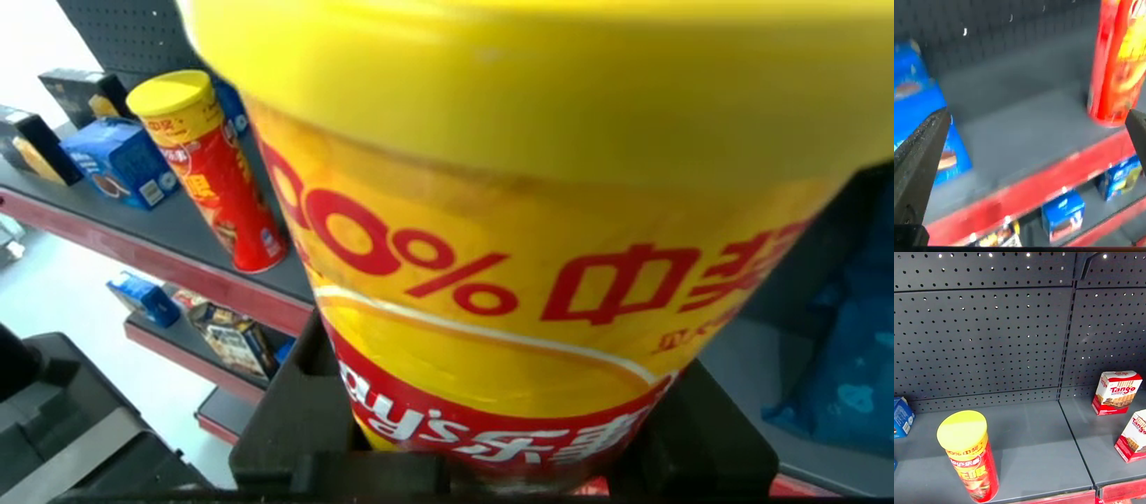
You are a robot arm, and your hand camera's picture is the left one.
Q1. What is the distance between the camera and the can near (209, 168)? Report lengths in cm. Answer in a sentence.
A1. The can near (209, 168) sits 42.0 centimetres from the camera.

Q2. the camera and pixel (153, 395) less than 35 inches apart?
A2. no

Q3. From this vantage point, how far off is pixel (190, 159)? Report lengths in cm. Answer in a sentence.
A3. Looking through the camera, pixel (190, 159) is about 40.9 centimetres away.

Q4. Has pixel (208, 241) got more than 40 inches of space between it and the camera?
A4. no

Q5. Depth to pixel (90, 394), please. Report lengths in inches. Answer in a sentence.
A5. The estimated depth of pixel (90, 394) from the camera is 20.8 inches.

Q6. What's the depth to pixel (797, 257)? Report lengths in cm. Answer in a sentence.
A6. The depth of pixel (797, 257) is 42.7 centimetres.

